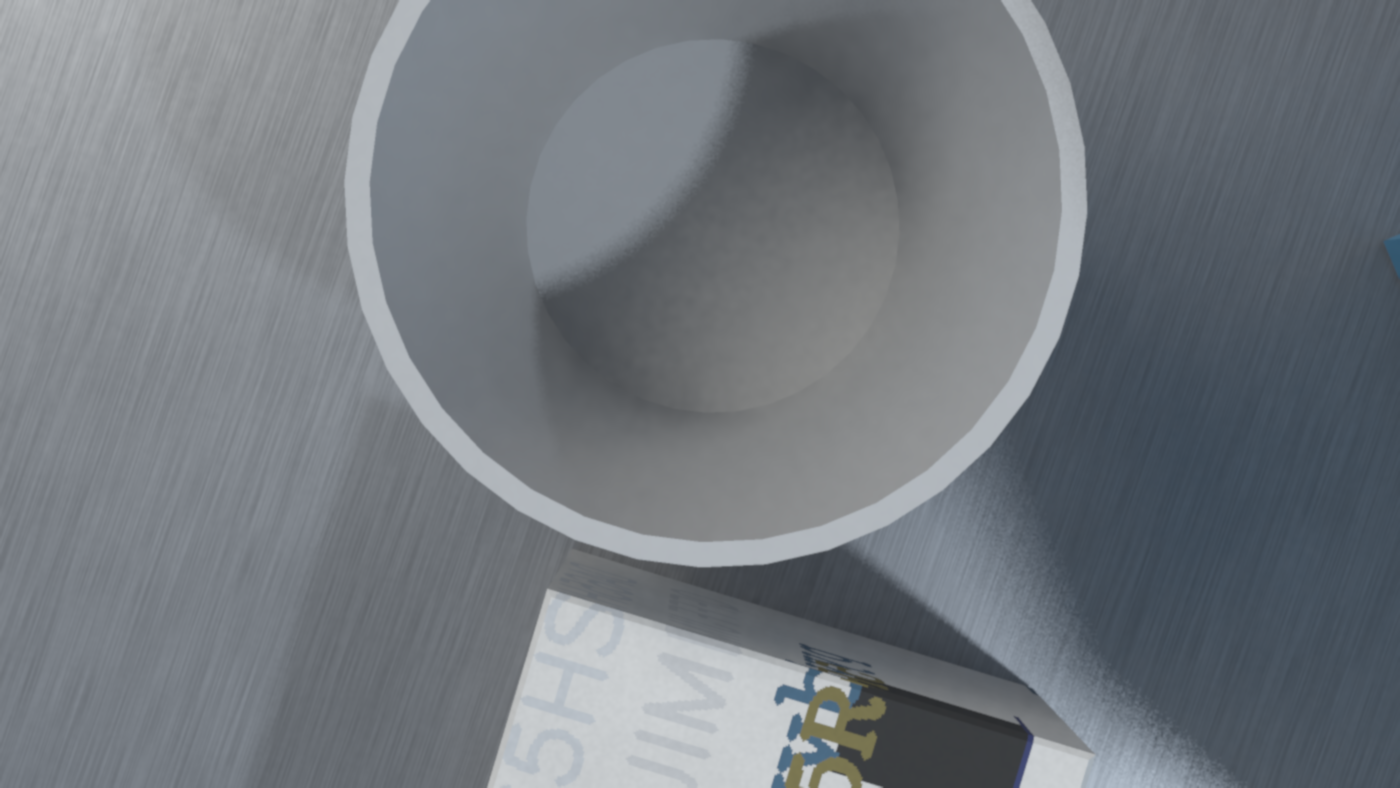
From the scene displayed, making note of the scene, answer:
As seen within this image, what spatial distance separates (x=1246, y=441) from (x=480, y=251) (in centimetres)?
12.2

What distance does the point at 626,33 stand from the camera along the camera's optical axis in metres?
0.376

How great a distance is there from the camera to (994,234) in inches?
13.27

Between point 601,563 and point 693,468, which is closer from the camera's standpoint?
point 693,468

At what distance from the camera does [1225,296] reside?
39.3 cm

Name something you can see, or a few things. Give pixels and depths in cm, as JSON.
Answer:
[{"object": "cup", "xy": [715, 254], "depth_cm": 38.9}]

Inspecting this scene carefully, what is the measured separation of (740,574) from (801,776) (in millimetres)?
68

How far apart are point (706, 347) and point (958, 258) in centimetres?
5.1

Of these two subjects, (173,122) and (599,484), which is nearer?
(599,484)

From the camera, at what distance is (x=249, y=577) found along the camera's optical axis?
1.294 ft

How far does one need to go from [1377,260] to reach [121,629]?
0.199 metres

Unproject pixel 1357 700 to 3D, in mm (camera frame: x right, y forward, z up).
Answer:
(100, 395, -47)

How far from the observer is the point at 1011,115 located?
32.4 centimetres

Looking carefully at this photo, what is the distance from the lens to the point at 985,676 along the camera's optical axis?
1.278 feet

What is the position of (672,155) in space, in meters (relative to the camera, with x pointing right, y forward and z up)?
(-0.004, 0.389, 0.036)

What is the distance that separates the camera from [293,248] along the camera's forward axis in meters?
0.393

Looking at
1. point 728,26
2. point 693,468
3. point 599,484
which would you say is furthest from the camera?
point 728,26

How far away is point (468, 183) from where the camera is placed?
1.160 feet
